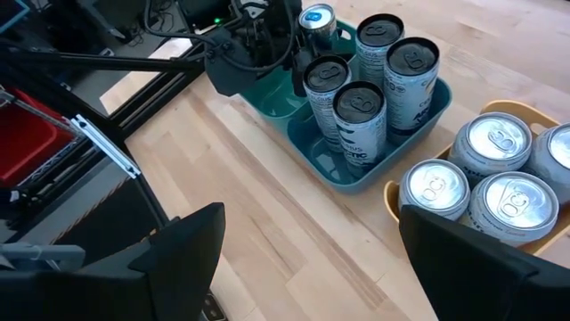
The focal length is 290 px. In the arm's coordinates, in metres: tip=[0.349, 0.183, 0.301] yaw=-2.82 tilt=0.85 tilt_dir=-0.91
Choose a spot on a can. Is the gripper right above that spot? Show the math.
Can: pixel (511, 213)
Where the gripper would land: (376, 269)
Gap right in the picture ≈ 0.128 m
Gap up in the picture ≈ 0.035 m
Picture right, in the arm's axes = (cos(yaw), sin(yaw)) = (cos(-2.82), sin(-2.82)) = (-0.949, -0.316)
Picture up, in the arm's axes = (-sin(yaw), cos(yaw)) = (0.316, -0.949)
Move = gap right × picture right + gap up × picture up = 0.128 × (-0.949, -0.316) + 0.035 × (0.316, -0.949) = (-0.110, -0.074) m
New position = tip + move = (0.349, 0.183) + (-0.110, -0.074) = (0.239, 0.109) m
Distance to move = √((-0.110)² + (-0.074)²) = 0.133 m
Lined up (within 0.02 m)? 0.133 ≥ 0.02, so no
